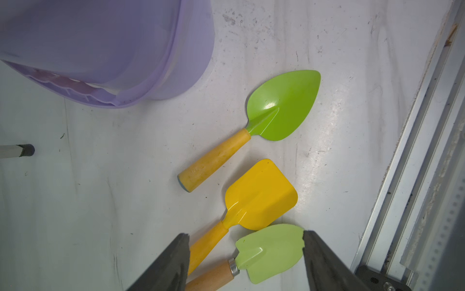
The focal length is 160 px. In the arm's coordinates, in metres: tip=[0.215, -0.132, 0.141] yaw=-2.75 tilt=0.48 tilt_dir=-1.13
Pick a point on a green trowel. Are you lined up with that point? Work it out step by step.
Green trowel: pixel (270, 249)
Going straight down, the gripper lands at: (239, 187)
Gap right in the image ~ 0.043 m
Gap up in the image ~ -0.080 m
Image right, in the arm's axes = (cos(yaw), sin(yaw)) = (cos(-2.75), sin(-2.75)) = (-0.924, -0.382)
Image up, in the arm's axes = (-sin(yaw), cos(yaw)) = (0.382, -0.924)
Move = gap right * image right + gap up * image up = 0.043 * (-0.924, -0.382) + (-0.080) * (0.382, -0.924) = (-0.070, 0.057) m
Target = tip + move = (0.215, -0.132) + (-0.070, 0.057) = (0.145, -0.075) m
Distance to move = sqrt((-0.070)**2 + 0.057**2) = 0.090 m
Lined up (within 0.02 m)? 0.090 >= 0.02, so no
